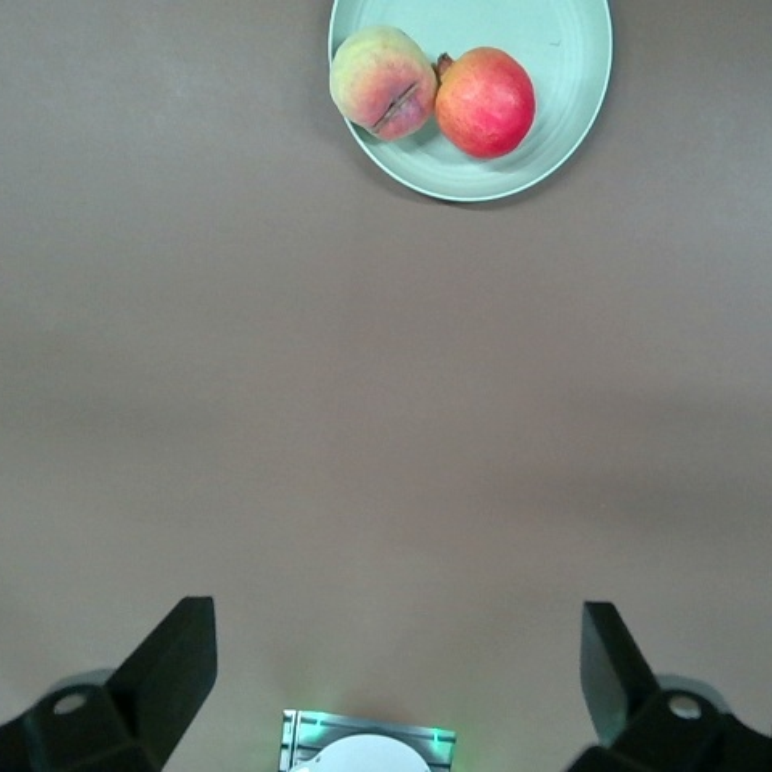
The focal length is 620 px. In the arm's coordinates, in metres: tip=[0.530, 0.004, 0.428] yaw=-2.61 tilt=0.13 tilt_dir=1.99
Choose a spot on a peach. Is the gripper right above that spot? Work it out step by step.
Peach: pixel (381, 73)
Where the gripper would land: (434, 342)
Error right in the picture ≈ -0.035 m
Error up in the picture ≈ 0.215 m
Picture right, in the arm's axes = (cos(yaw), sin(yaw)) = (cos(-2.61), sin(-2.61)) = (-0.862, -0.507)
Picture up, in the arm's axes = (-sin(yaw), cos(yaw)) = (0.507, -0.862)
Move = error right × picture right + error up × picture up = -0.035 × (-0.862, -0.507) + 0.215 × (0.507, -0.862) = (0.139, -0.168) m
New position = tip + move = (0.530, 0.004) + (0.139, -0.168) = (0.669, -0.164) m
Length of the move = √(0.139² + (-0.168)²) = 0.218 m
Lined up (within 0.02 m)? 0.218 ≥ 0.02, so no
